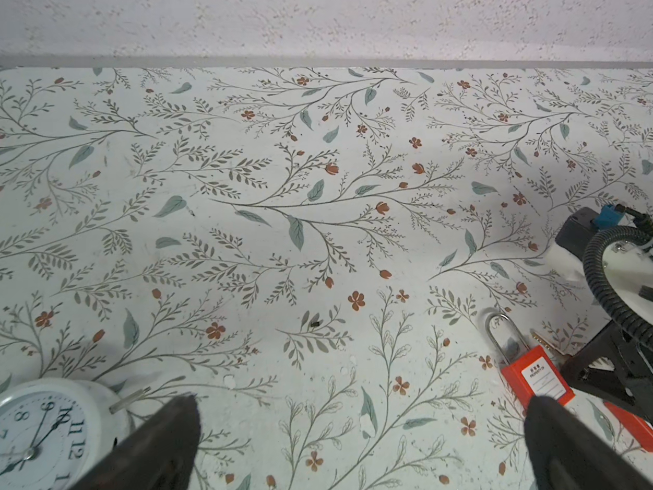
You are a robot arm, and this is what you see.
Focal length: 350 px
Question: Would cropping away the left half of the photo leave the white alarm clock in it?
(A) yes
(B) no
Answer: (B) no

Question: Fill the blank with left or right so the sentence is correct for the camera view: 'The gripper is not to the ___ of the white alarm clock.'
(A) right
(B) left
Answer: (B) left

